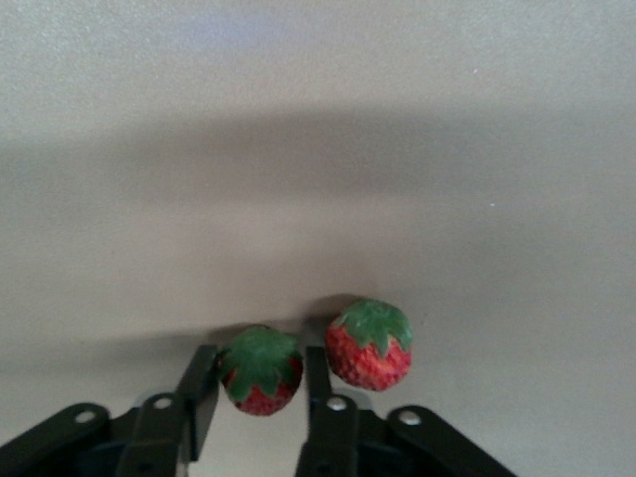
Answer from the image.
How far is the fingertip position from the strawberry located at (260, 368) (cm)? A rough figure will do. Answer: 2 centimetres from the fingertips.
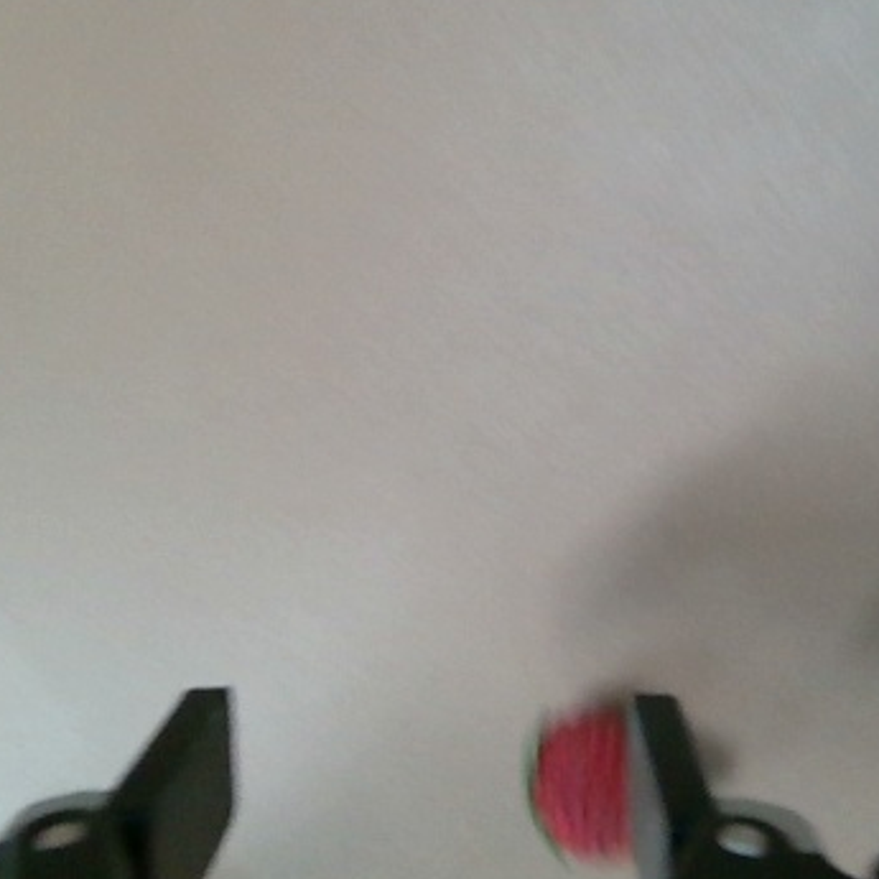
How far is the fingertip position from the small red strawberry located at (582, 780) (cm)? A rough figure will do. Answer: 7 centimetres from the fingertips.
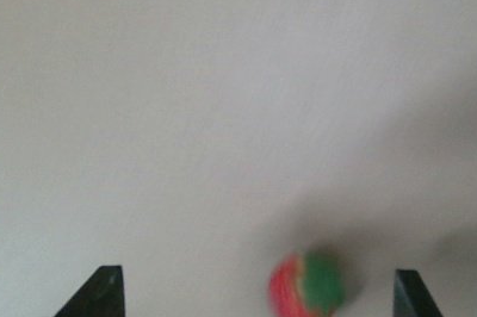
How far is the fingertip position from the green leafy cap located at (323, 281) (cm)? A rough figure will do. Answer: 5 centimetres from the fingertips.
